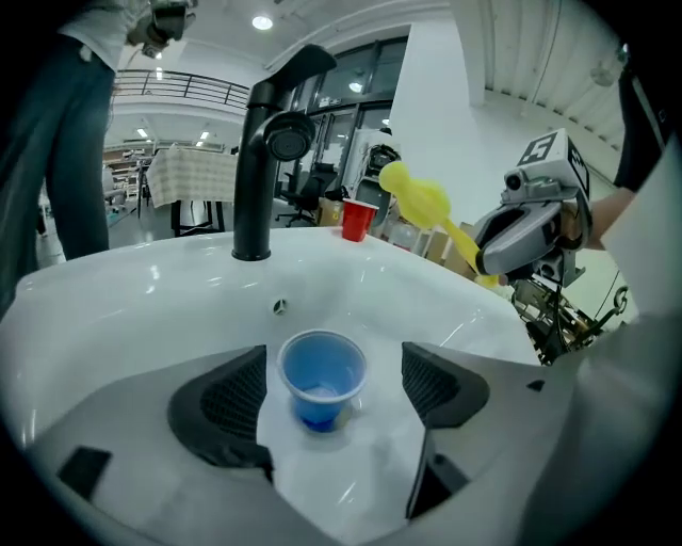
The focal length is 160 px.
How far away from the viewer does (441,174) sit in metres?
1.768

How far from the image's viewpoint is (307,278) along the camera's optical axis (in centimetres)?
17.9

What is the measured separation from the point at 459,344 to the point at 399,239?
1.577 meters

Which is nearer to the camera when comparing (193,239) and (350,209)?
(193,239)

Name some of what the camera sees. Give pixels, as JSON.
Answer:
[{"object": "blue cup", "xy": [322, 375]}]

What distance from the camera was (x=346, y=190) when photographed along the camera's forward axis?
2.413m

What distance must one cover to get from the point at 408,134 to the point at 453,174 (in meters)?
0.899

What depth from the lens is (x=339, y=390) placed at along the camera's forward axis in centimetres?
8.5

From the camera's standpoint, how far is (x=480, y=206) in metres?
1.577

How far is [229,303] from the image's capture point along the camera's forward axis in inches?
4.59

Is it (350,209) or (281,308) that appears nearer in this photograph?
(281,308)

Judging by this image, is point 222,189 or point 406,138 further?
point 406,138

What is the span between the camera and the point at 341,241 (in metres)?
0.308

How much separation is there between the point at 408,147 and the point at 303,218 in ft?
6.365

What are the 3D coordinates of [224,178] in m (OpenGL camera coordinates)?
(-0.931, 0.743, -1.056)

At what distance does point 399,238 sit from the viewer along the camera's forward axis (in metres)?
1.579

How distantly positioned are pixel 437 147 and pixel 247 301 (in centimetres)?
272.3

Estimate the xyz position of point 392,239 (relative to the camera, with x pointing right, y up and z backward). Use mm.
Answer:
(572, 310, -1614)
